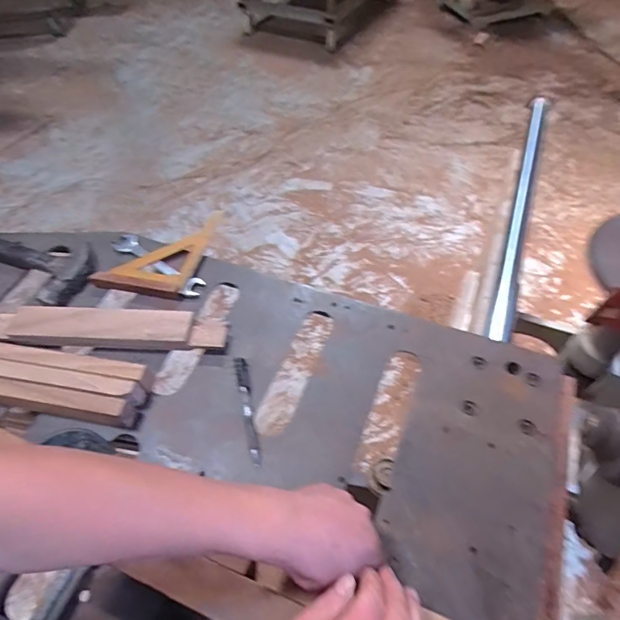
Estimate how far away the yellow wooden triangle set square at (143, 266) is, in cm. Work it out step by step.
Opposite edges: (90, 282), (222, 214)
Actual size ≈ 23.0 cm
Apparent size = √((222 - 90)² + (282 - 214)²) = 148 px
Focal length ≈ 430 px
Distance = focal length × actual size / apparent size = 430 × 23.0 / 148 = 66.8 cm
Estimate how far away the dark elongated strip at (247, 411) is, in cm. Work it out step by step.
Opposite edges: (239, 357), (258, 466)
Actual size ≈ 13.4 cm
Apparent size = √((258 - 239)² + (466 - 357)²) = 111 px
Distance = focal length × actual size / apparent size = 430 × 13.4 / 111 = 51.9 cm
